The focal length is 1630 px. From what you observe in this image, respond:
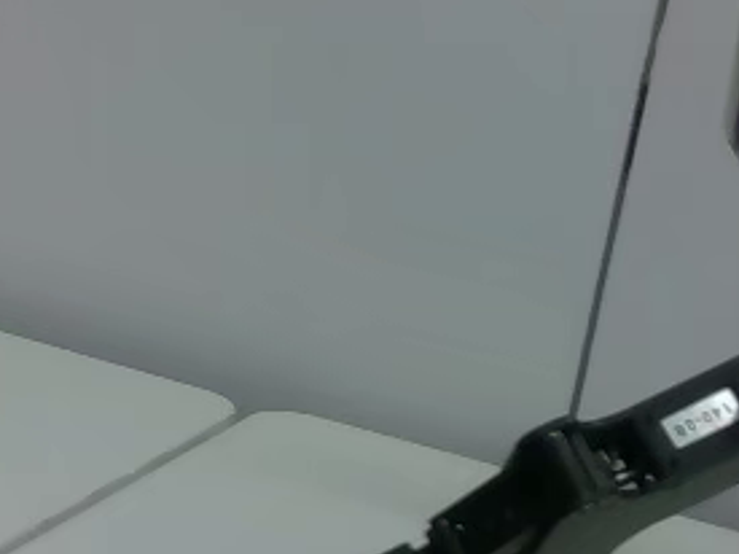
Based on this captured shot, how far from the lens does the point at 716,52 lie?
800 millimetres

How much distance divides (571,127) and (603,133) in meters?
0.016

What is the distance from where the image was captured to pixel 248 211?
0.873m

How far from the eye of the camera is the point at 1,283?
3.012 feet

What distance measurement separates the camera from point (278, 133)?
861mm

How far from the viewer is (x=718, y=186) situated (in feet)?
2.654

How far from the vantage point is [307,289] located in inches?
34.33

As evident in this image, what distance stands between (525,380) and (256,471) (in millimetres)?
162

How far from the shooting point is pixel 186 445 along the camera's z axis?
780 millimetres

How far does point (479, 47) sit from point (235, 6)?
5.09 inches

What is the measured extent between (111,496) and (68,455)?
4.5 centimetres

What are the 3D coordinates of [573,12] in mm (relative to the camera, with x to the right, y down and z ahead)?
(97, -127, 814)

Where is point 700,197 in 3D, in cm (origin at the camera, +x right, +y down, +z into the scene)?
(15.7, -3.7, 81.2)

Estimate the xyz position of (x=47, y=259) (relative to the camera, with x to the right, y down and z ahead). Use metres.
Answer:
(-0.181, -0.010, 0.908)

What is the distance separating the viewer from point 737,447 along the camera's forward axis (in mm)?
507

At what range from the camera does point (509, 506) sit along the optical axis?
0.515 meters

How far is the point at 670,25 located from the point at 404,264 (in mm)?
174

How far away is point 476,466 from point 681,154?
0.596 feet
